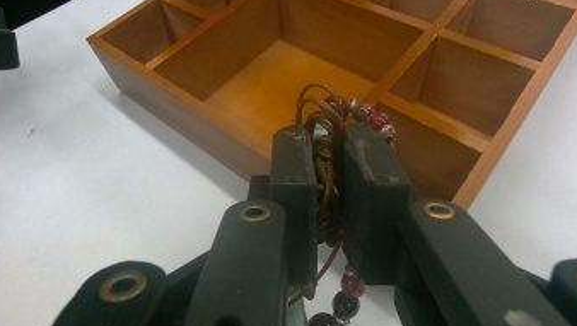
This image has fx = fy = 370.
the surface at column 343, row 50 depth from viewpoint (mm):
270
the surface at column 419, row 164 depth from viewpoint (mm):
202
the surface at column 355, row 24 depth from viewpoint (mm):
248
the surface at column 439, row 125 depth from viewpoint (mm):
179
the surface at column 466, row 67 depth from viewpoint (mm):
213
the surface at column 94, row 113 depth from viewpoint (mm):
287
